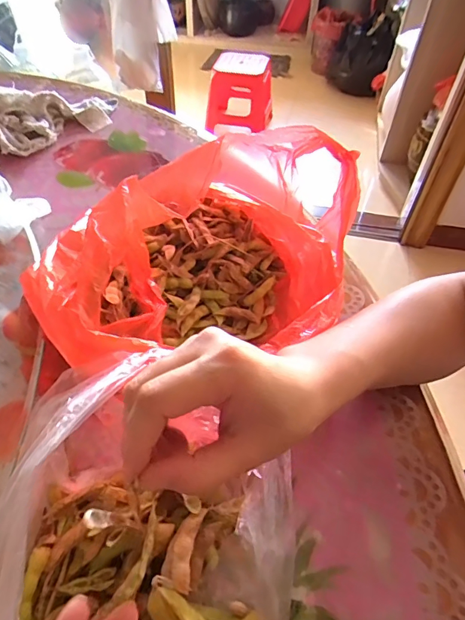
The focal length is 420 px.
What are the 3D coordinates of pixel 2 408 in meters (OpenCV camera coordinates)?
(-0.175, 0.075, 0.313)

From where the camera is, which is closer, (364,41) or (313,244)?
(313,244)

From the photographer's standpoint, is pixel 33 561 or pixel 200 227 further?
pixel 200 227

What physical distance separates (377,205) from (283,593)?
5.681 feet

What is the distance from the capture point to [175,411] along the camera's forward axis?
0.184 m

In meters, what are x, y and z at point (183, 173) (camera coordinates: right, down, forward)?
(-0.049, -0.135, 0.420)

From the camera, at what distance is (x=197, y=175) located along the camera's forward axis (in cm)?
42.3

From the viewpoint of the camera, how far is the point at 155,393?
7.19 inches

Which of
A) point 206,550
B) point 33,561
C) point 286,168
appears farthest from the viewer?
point 286,168

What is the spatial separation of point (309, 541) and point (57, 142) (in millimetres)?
558

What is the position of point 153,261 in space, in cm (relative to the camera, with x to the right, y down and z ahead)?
(-7.4, -4.5, 39.3)

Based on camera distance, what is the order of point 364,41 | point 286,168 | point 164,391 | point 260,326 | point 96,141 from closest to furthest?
point 164,391
point 260,326
point 286,168
point 96,141
point 364,41

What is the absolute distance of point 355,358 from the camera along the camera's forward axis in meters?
0.266

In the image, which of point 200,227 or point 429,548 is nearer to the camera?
point 429,548

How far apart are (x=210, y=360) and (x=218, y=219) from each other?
264 mm

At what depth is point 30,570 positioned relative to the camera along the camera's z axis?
218 mm

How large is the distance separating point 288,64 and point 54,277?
8.958 feet

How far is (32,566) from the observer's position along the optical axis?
0.220m

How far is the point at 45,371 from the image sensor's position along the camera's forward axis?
1.074ft

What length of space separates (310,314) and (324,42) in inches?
101.12

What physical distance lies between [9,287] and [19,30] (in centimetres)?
154.2

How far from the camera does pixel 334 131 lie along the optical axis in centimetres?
208.8

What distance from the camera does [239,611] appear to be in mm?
236
